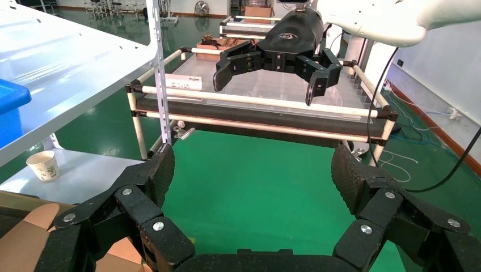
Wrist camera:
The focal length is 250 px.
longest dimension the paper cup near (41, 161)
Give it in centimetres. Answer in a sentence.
At full length, the paper cup near (41, 161) measures close to 9cm.
